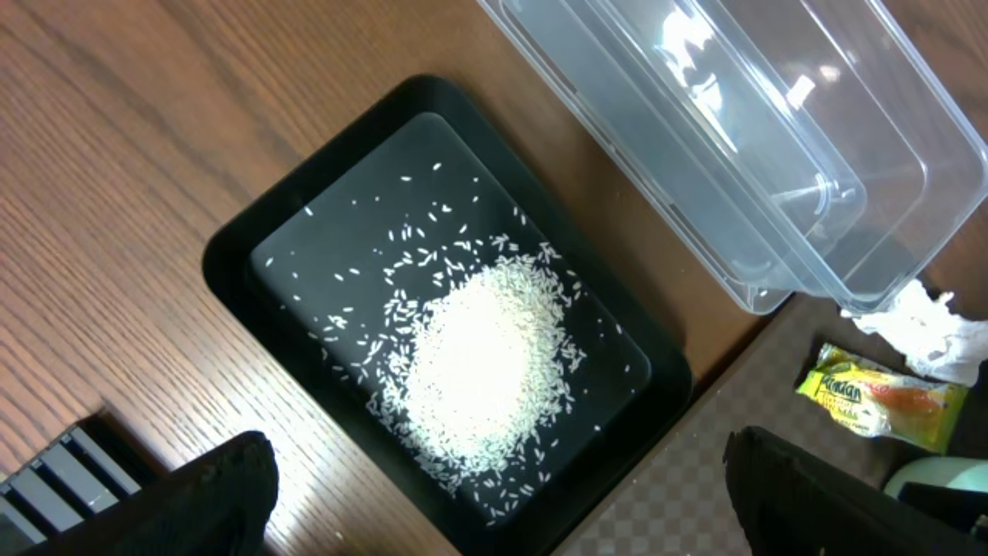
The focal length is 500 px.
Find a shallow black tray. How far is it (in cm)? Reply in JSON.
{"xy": [423, 125], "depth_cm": 33.7}
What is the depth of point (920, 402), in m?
0.38
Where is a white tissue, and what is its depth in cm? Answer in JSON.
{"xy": [942, 342], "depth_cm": 38.5}
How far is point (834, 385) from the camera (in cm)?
37.5
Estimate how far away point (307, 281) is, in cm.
32.4
